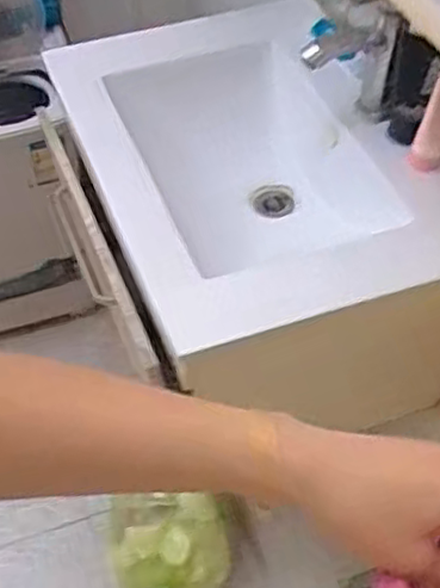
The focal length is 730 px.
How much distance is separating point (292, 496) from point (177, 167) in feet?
2.596

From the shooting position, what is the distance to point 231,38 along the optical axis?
1.074m

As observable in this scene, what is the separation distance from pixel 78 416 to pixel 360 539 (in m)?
0.149

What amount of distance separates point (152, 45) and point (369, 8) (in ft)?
1.065

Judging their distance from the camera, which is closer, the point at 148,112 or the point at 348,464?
the point at 348,464

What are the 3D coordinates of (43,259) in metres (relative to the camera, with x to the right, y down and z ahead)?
(-0.360, -0.070, 1.459)

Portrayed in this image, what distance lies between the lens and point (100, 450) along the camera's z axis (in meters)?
0.362

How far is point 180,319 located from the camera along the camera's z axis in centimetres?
111.1

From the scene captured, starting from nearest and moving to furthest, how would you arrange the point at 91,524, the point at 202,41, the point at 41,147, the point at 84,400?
1. the point at 84,400
2. the point at 202,41
3. the point at 41,147
4. the point at 91,524

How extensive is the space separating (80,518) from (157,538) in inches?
8.82

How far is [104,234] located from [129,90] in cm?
21.1

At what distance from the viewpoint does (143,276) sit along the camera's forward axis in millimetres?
1098

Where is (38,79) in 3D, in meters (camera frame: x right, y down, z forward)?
(-0.322, -0.379, 1.281)

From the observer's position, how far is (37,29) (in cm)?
130.1

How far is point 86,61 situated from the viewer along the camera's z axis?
104.2cm

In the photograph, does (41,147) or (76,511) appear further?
(76,511)

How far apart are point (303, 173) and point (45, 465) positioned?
79.0 cm

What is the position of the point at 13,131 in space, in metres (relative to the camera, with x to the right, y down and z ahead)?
(-0.340, -0.267, 1.184)

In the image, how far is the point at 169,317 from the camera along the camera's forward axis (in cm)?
111.8

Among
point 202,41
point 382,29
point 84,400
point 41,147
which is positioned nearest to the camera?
point 84,400

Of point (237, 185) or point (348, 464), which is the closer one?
point (348, 464)

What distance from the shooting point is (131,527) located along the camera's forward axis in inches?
49.15

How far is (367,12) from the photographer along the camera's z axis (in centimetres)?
90.2
